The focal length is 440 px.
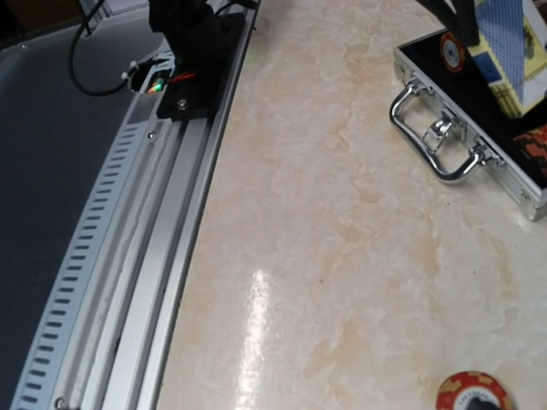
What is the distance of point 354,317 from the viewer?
286mm

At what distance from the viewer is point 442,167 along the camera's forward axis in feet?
1.073

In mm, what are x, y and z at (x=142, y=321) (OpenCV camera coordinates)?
(-98, 90, 324)

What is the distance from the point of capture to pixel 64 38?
0.698 m

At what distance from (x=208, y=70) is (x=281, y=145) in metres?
0.152

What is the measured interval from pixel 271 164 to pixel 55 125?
31.9cm

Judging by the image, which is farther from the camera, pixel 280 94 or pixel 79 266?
pixel 280 94

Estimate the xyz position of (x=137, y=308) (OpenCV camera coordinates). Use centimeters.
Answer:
(-10.4, 8.2, 33.2)

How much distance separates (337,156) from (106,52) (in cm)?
43.3

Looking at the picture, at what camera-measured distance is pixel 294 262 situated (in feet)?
1.060

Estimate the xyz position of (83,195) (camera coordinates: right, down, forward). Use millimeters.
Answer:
(-191, -10, 428)

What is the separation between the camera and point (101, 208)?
409 mm

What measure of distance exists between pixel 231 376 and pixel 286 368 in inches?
1.52

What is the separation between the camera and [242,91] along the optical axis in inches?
18.26

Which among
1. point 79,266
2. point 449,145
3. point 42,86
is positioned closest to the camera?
point 449,145

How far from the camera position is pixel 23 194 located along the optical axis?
46.0 cm

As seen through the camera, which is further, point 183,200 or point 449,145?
point 183,200

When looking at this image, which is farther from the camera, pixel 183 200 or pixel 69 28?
pixel 69 28

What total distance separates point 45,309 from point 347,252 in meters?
0.263

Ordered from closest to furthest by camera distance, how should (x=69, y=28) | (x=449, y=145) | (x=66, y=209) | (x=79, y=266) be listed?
1. (x=449, y=145)
2. (x=79, y=266)
3. (x=66, y=209)
4. (x=69, y=28)

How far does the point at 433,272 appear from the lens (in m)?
0.289

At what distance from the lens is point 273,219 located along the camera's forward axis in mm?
351

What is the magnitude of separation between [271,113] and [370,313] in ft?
0.756
